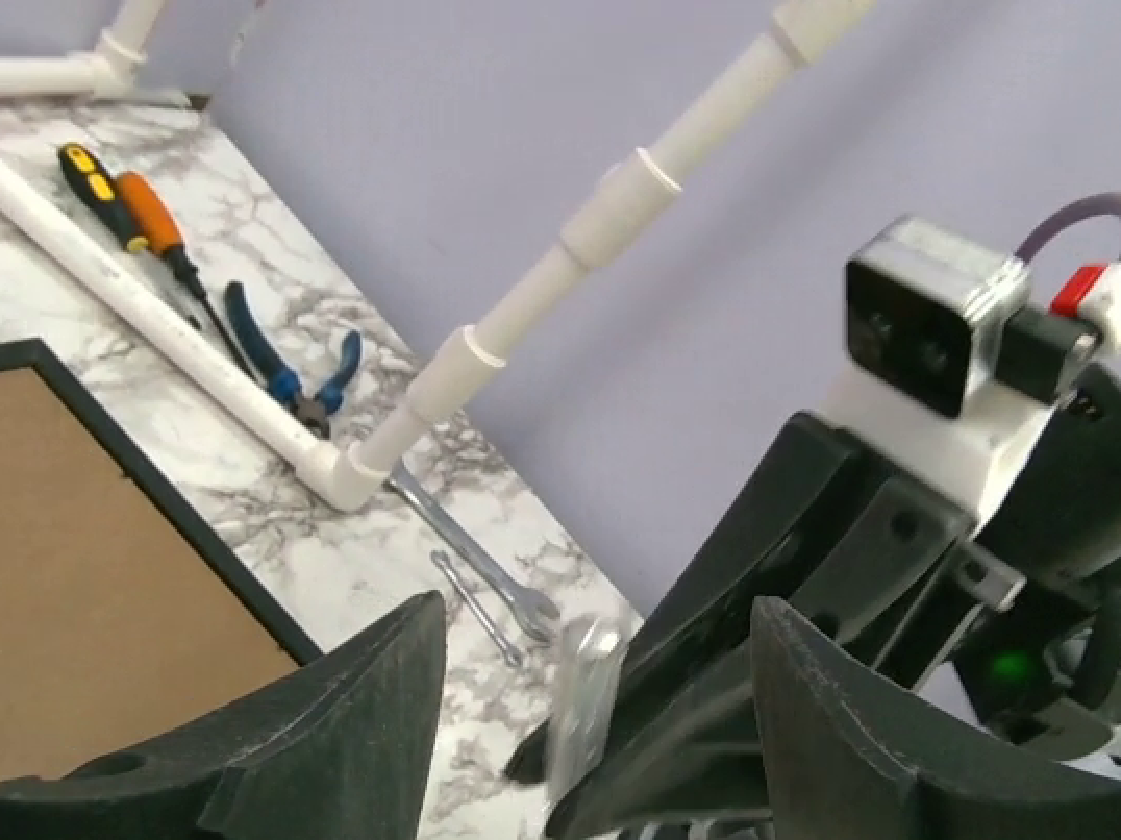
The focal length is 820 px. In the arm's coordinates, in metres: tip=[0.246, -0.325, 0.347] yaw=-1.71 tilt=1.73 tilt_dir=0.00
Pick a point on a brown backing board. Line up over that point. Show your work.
Brown backing board: pixel (115, 624)
Spot straight below the gripper: below the picture
Offset right in the picture ≈ -0.057 m
Offset up in the picture ≈ 0.181 m
Picture right, in the arm's axes = (cos(yaw), sin(yaw)) = (cos(-1.71), sin(-1.71)) = (-0.139, -0.990)
Picture up, in the arm's axes = (-sin(yaw), cos(yaw)) = (0.990, -0.139)
Move = offset right · picture right + offset up · picture up = -0.057 · (-0.139, -0.990) + 0.181 · (0.990, -0.139) = (0.187, 0.031) m
Target = tip + move = (0.246, -0.325) + (0.187, 0.031) = (0.433, -0.294) m
Length of the move = √(0.187² + 0.031²) = 0.190 m
Lined up to begin with (within 0.02 m)? 0.190 ≥ 0.02, so no
